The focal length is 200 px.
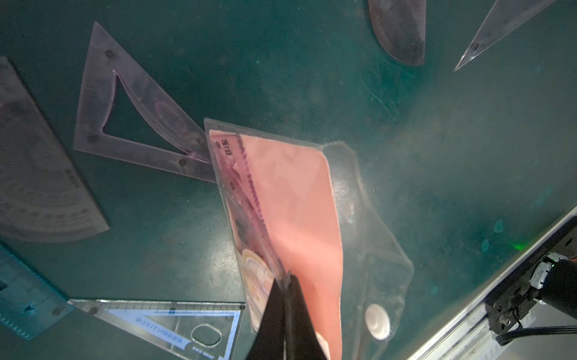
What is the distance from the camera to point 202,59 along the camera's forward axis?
4.93 inches

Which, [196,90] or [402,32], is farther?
[402,32]

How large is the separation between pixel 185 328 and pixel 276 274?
12.3 centimetres

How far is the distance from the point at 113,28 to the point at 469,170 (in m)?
0.316

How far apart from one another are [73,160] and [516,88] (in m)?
0.385

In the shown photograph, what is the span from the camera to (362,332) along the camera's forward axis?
21.2cm

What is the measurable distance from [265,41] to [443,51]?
15.9cm

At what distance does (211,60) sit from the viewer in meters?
0.127

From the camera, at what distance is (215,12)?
12.3 centimetres

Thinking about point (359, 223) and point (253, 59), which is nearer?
point (253, 59)

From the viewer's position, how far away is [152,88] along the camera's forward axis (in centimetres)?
12.1

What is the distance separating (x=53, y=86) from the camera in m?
0.108

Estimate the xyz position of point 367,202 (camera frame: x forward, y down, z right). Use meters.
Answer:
(0.182, 0.023, 0.073)

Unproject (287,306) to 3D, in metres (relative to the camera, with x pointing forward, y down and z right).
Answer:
(0.076, 0.046, 0.001)

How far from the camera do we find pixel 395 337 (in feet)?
0.753

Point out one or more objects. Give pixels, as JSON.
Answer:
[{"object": "pink card", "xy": [299, 202]}, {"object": "straight ruler", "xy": [254, 214]}]

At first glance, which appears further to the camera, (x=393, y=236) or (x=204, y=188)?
(x=393, y=236)

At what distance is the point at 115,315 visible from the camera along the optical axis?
13.8cm
